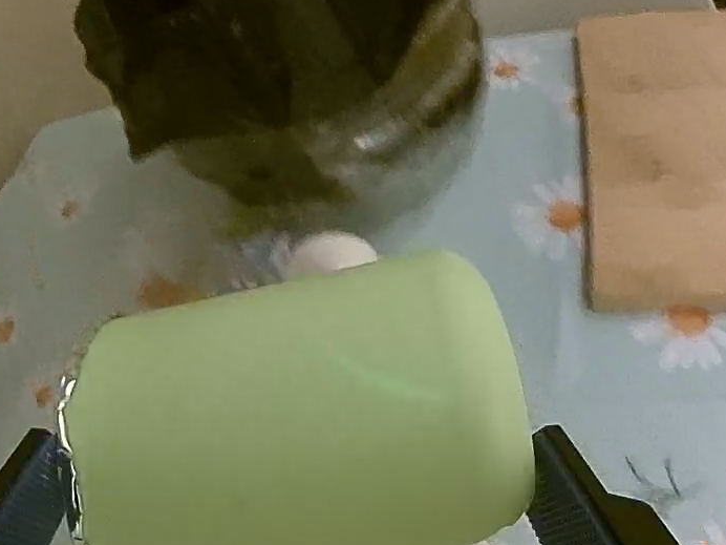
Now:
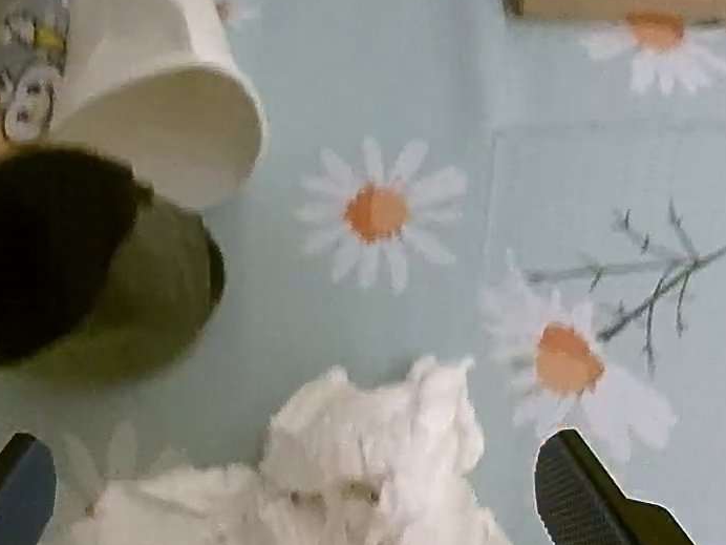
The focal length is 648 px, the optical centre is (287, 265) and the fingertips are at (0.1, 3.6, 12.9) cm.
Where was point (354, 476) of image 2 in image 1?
out of view
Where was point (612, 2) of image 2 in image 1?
[658, 300]
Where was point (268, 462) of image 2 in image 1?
out of view
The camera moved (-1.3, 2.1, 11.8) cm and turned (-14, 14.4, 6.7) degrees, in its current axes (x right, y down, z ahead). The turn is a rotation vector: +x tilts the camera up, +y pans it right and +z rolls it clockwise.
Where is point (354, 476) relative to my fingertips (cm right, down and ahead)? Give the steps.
In image 1: out of view, so can't triangulate
Depth by eye ≈ 14.1 cm
Right of the camera ≈ 1.5 cm
Down from the camera ≈ 4.8 cm
Offset = (right, down, depth) − fingertips = (1.5, 4.8, 14.1) − (0.1, 3.6, 12.9) = (1.4, 1.2, 1.2) cm
Between the fingers? maybe
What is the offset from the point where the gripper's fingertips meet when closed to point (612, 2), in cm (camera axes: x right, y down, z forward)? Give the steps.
In image 1: (658, 300)
Lens distortion: large, but it mostly cancels out here
Corrected for the turn = (658, 300) rotated by (14, -14.4, -6.7) degrees = (463, 113)
Disparity in x = 463 − 612 = -149 px
Pixels from centre = 463 − 287 = 176 px
Depth = (focal length × move right − pixels from centre × move ahead) / disparity = (648 × (-1.3) − 176 × 11.8) / (-149) = (-842.4 − 2076.8) / (-149) = -2919.2 / (-149) = 19.6 cm
Right of the camera ≈ 11.6 cm
Down from the camera ≈ -9.3 cm
Offset = (right, down, depth) − fingertips = (11.6, -9.3, 19.6) − (0.1, 3.6, 12.9) = (11.5, -12.9, 6.7) cm
Between the fingers? no
